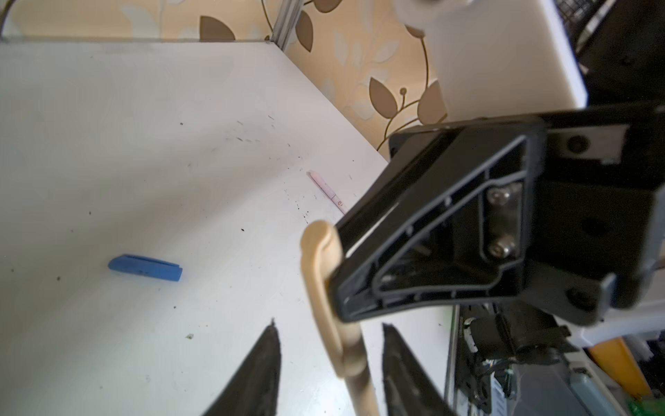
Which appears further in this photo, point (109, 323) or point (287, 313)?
point (287, 313)

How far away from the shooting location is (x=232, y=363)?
0.231 metres

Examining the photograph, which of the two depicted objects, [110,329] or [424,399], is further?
[110,329]

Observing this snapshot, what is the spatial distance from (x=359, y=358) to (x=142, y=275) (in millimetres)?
242

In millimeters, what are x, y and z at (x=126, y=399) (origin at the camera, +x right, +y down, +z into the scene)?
(-164, 142, 184)

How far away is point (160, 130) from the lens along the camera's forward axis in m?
0.319

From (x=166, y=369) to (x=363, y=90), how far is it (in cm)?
65.3

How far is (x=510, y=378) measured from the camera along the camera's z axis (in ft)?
1.421

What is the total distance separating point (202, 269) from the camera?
0.259 metres

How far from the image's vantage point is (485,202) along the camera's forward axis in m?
0.084

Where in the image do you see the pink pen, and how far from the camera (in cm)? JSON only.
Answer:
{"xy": [326, 188], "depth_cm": 42.7}

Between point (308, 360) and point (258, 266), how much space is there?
119 mm

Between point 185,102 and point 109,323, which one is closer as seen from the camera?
point 109,323

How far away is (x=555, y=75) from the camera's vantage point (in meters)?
0.082

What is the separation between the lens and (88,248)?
0.713 ft

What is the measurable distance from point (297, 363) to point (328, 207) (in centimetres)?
22.6

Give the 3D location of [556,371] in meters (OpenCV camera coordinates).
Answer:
(0.512, 0.350, 0.528)

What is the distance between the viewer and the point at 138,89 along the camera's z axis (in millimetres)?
332
